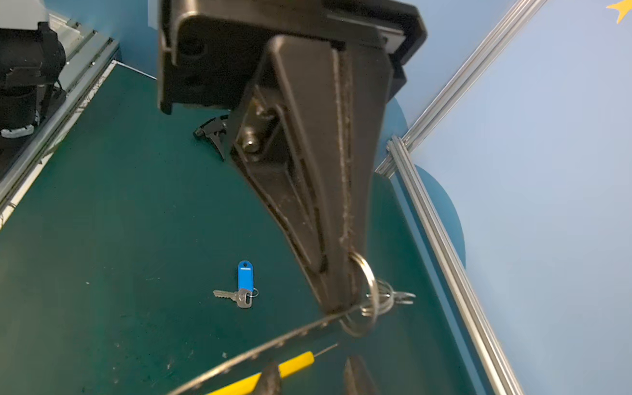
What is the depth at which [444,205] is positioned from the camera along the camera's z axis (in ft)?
2.551

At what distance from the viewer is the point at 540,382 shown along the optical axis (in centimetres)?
52.2

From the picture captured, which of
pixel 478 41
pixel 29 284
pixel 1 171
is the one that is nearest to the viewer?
pixel 29 284

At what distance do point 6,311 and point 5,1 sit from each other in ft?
0.928

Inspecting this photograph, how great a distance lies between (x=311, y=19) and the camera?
0.104 meters

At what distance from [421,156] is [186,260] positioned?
671 millimetres

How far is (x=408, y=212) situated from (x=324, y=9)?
2.556ft

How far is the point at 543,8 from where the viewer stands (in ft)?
2.244

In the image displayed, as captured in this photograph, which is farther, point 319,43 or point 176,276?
point 176,276

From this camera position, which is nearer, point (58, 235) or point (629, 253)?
point (58, 235)

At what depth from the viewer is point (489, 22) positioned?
742mm

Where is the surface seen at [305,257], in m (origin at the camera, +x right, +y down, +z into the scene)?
(-0.004, 0.020, 0.116)

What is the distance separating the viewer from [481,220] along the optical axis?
0.682 m

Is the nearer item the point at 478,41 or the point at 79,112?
the point at 79,112

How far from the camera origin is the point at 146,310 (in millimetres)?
376

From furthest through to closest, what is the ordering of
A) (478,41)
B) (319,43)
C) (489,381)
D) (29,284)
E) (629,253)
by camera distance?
1. (478,41)
2. (489,381)
3. (629,253)
4. (29,284)
5. (319,43)

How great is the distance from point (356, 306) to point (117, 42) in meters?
0.786

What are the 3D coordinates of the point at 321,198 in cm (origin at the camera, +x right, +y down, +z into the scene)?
(0.2, 0.0, 10.1)

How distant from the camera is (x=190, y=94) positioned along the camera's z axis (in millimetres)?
117

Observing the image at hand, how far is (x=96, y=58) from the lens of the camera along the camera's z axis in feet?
1.981

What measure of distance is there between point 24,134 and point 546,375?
0.820 meters

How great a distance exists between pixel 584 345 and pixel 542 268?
0.382ft

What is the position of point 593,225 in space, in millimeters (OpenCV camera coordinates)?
(428, 40, 513)
